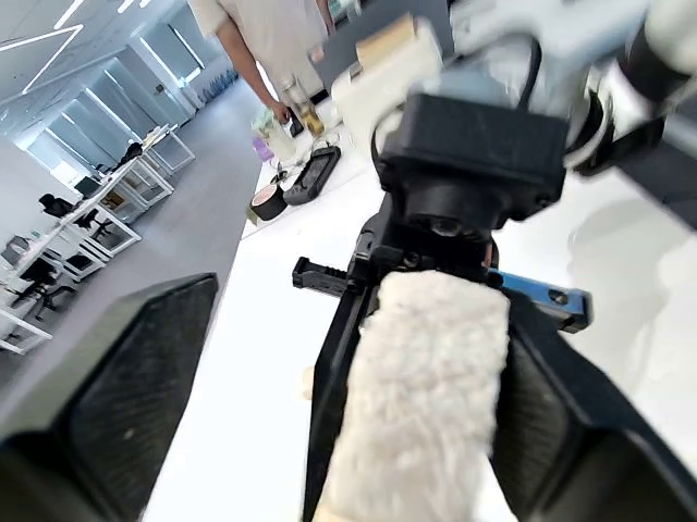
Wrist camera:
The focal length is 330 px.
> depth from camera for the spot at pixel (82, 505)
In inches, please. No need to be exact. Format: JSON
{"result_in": 2}
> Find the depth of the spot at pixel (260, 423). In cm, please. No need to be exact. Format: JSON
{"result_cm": 48}
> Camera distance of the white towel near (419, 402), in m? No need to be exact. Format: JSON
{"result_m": 0.06}
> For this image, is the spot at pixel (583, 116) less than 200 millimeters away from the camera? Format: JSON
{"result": false}
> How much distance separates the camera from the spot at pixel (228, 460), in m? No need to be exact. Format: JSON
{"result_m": 0.47}
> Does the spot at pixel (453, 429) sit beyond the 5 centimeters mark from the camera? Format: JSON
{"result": true}
